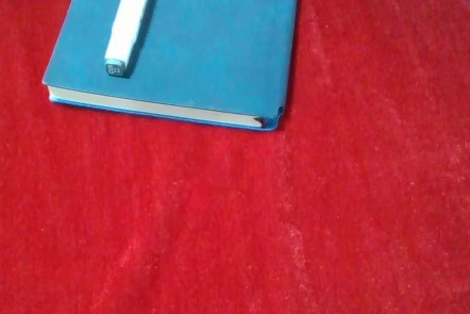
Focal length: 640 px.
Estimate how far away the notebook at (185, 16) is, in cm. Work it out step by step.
Actual size ≈ 15.7 cm
Edges: (70, 4), (293, 29)
Size in pixels = √((293 − 70)² + (29 − 4)²) = 224 px
Depth = focal length × actual size ÷ size in pixels = 640 × 15.7 ÷ 224 = 44.9 cm
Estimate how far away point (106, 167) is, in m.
0.409
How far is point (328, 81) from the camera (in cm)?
44.1
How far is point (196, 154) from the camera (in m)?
0.413
